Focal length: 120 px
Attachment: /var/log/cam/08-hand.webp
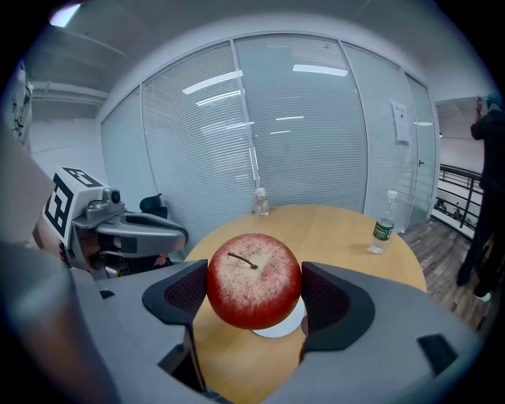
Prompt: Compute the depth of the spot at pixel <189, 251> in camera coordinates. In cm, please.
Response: 125.8

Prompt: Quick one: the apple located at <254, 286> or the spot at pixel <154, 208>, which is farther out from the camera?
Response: spot at pixel <154, 208>

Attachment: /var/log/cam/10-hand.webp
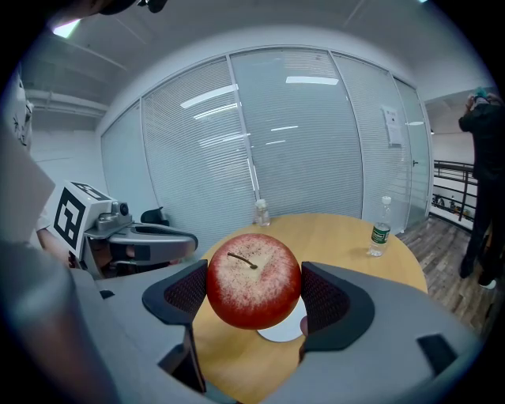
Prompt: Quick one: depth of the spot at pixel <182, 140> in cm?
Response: 90.5

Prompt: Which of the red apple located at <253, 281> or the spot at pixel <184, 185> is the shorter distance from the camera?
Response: red apple located at <253, 281>

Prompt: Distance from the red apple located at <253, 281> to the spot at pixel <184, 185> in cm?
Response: 114.1

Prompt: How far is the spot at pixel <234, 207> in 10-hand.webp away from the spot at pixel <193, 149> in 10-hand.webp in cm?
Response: 62.5

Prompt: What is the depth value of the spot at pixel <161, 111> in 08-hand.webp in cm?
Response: 79.7

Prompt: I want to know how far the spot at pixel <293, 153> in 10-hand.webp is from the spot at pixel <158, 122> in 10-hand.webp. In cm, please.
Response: 130.9

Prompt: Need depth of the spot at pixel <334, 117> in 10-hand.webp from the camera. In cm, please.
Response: 78.8

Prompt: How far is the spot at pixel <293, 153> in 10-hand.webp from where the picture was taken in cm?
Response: 89.7

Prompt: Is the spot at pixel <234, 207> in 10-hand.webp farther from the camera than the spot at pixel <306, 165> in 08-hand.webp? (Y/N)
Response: Y

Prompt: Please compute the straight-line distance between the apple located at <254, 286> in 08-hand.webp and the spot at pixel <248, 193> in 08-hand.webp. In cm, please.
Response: 94.2

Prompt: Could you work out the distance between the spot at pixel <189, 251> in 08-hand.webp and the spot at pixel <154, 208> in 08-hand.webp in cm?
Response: 62.6

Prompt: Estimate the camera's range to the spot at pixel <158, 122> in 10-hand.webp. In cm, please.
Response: 86.3

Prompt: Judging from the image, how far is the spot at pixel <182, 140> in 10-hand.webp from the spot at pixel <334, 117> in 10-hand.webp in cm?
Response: 135.7

